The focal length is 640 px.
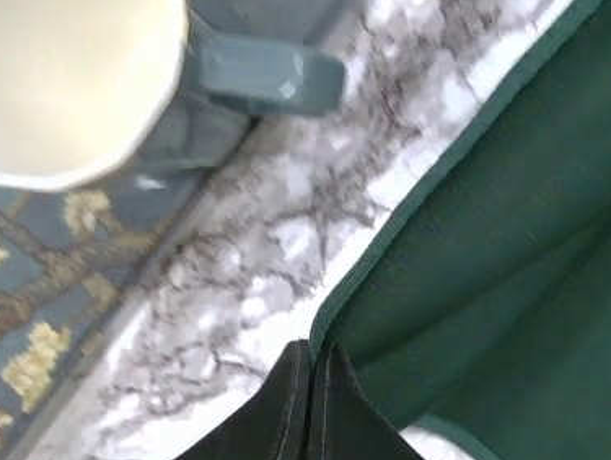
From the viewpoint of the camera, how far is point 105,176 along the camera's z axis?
171 millimetres

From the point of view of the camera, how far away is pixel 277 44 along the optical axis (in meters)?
0.167

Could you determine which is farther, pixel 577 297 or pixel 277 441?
pixel 577 297

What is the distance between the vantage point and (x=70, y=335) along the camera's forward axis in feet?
0.972

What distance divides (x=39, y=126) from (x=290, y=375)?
0.123 m

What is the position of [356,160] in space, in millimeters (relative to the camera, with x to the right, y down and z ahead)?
(21, -28, 266)

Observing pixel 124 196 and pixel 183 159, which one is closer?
pixel 183 159

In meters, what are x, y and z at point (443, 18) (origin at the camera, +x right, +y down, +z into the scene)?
(0.055, -0.083, 0.256)

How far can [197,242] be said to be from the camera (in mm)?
284

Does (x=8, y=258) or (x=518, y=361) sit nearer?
(x=518, y=361)

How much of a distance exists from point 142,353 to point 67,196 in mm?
77

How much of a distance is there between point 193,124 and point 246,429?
0.393 ft

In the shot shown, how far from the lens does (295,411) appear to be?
9.9 cm

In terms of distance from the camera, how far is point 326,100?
17.4 cm

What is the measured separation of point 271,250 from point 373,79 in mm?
83

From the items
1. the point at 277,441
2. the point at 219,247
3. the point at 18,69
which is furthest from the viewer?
the point at 219,247

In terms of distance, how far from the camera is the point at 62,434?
303mm

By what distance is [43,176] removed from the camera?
6.58 inches

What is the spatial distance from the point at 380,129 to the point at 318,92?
3.79 inches

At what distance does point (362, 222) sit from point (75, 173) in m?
0.130

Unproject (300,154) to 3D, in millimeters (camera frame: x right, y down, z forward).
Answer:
(-2, -31, 272)

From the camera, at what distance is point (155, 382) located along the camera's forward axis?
291 mm

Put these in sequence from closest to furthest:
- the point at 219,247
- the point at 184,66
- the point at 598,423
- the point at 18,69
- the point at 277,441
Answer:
1. the point at 277,441
2. the point at 184,66
3. the point at 18,69
4. the point at 598,423
5. the point at 219,247
